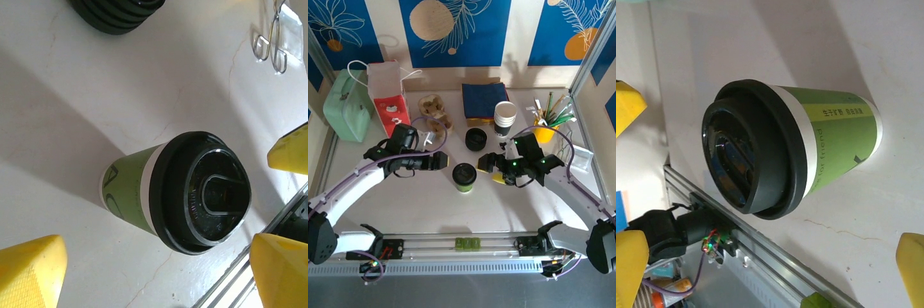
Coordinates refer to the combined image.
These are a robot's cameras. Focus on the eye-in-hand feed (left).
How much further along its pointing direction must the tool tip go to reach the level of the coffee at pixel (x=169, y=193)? 64 mm
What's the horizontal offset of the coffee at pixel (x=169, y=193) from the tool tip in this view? right by 8 mm
